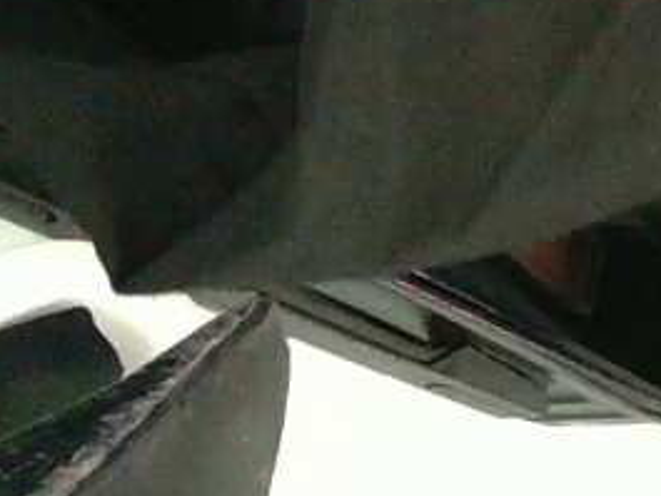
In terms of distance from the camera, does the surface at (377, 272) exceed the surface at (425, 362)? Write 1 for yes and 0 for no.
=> 0
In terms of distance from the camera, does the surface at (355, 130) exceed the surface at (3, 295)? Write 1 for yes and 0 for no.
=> 0
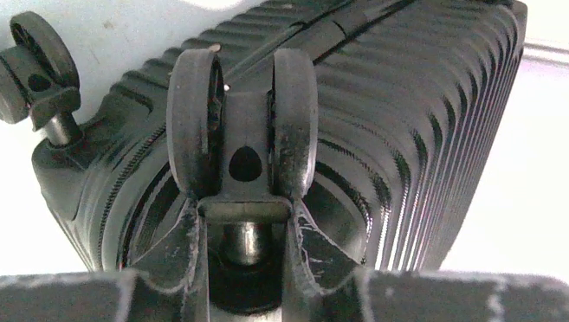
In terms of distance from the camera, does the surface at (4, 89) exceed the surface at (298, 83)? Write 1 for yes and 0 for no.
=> 1
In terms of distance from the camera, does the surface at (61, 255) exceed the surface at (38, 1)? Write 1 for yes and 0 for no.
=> 1
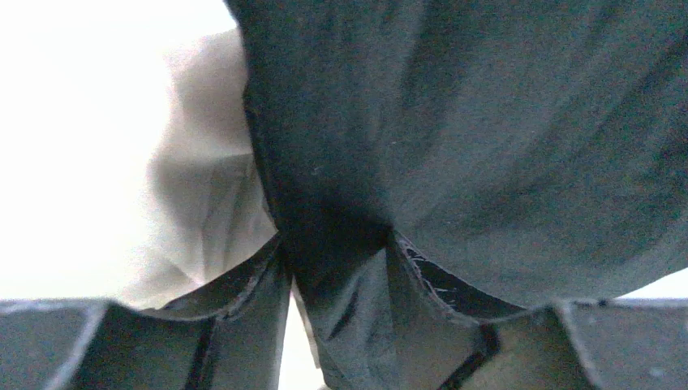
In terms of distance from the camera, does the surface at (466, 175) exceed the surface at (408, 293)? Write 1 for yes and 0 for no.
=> 1
